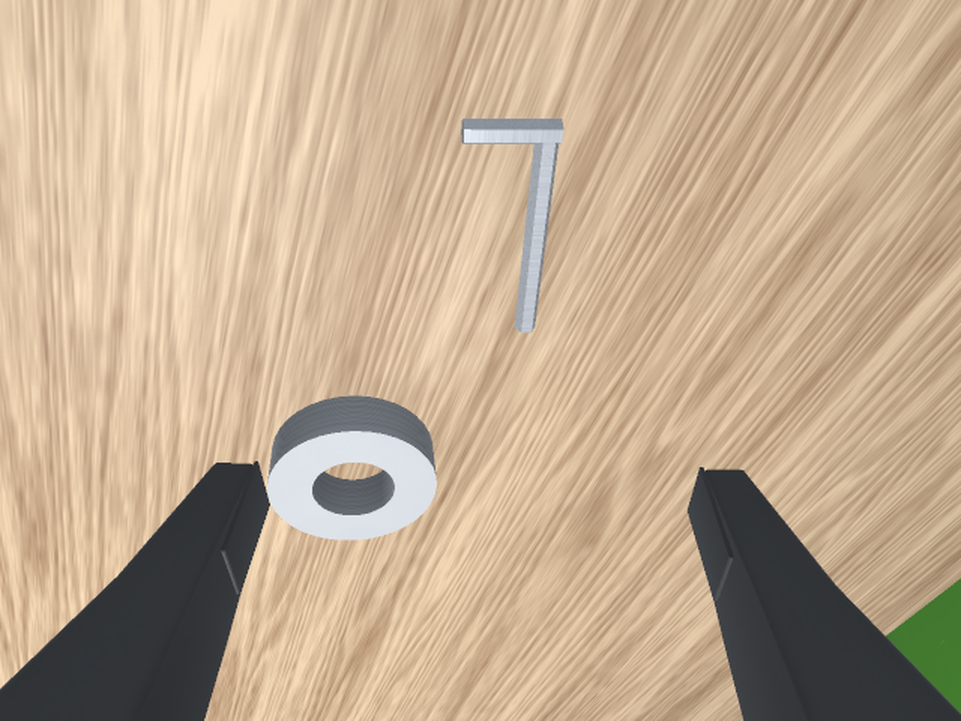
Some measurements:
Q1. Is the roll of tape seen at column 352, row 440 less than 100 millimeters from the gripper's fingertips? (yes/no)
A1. No.

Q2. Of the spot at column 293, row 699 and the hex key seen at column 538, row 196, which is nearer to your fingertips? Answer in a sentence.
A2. Closer one's the hex key seen at column 538, row 196.

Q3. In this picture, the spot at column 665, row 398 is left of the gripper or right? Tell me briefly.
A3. Confirmed: right.

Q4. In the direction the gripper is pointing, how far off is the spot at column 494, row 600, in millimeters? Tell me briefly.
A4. 131 millimeters more.

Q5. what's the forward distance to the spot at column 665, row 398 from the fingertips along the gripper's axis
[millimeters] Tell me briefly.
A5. About 136 millimeters, forward only.

